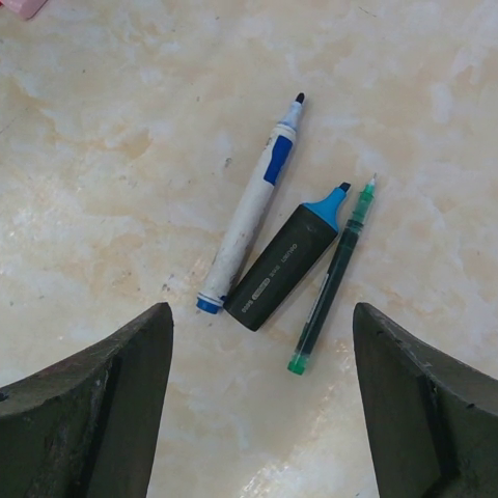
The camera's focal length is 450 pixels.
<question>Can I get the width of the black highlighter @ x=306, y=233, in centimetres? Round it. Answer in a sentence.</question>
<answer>A grasp on the black highlighter @ x=306, y=233 requires a jaw opening of about 3 centimetres.</answer>
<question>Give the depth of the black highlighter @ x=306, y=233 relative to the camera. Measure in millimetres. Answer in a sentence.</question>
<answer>The black highlighter @ x=306, y=233 sits 250 millimetres from the camera.</answer>
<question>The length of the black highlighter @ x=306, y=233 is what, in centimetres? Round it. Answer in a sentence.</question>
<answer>Lengthwise, the black highlighter @ x=306, y=233 comes in at around 10 centimetres.</answer>
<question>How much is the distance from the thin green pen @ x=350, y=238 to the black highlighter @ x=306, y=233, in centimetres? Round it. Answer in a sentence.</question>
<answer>From the thin green pen @ x=350, y=238 to the black highlighter @ x=306, y=233 it is 3 centimetres.</answer>
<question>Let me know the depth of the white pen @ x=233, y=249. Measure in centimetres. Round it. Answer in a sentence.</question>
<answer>The distance from the camera to the white pen @ x=233, y=249 is 25 centimetres.</answer>
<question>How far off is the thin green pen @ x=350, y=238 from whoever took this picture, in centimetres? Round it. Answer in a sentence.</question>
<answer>The depth of the thin green pen @ x=350, y=238 is 26 centimetres.</answer>
